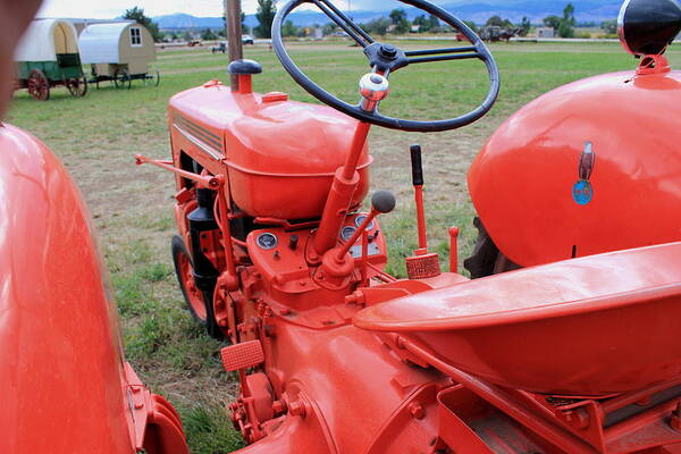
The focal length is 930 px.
1. Please report the distance between the lens and the tractor tire located at 192,292. Measure in cm. No need to be exact.
422 cm.
2. Tell me how far it is between the tractor tire located at 192,292 and the spot at 543,362. Measure in cm. No need to be exact.
244 cm.
3. the depth at the spot at 486,352? Measure in cm. No need to be exact.
209 cm.
4. From the camera, how far is the hand control lever located at 421,253? Measure in cm. No need to be exact.
297 cm.
